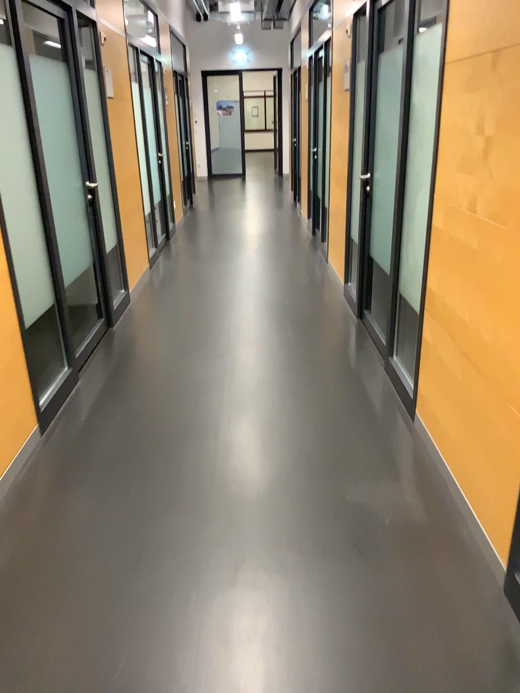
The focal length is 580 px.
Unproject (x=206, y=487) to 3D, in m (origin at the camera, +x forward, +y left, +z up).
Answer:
(2.36, 0.22, -0.61)

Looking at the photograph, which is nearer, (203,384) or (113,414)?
(113,414)

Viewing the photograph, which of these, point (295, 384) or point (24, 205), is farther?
point (295, 384)

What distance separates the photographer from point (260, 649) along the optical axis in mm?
1638

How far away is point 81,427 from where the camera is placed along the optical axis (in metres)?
2.85

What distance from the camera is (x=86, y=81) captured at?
4.06m

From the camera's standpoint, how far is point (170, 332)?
4.07 m

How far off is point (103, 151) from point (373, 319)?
7.62 feet

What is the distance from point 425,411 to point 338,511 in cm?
71

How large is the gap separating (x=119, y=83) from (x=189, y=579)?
3960 millimetres

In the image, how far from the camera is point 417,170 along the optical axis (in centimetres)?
263

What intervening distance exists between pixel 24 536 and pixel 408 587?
1370mm

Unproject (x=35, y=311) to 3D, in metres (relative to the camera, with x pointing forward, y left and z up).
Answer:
(2.64, 1.02, 0.13)

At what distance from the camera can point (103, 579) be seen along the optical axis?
1896mm

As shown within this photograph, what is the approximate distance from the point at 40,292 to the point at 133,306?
6.45ft

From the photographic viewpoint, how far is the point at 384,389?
315cm

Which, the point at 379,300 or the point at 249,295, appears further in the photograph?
the point at 249,295

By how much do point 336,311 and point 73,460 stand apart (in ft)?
8.06

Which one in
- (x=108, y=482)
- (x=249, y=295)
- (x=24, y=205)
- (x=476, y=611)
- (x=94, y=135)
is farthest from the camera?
(x=249, y=295)

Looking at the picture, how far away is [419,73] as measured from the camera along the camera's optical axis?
2584mm

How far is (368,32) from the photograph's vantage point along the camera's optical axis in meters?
3.38

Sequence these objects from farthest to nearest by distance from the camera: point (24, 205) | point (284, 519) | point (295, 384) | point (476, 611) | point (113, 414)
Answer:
point (295, 384)
point (113, 414)
point (24, 205)
point (284, 519)
point (476, 611)

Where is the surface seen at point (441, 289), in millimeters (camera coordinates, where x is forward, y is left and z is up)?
(2324, -737, 199)
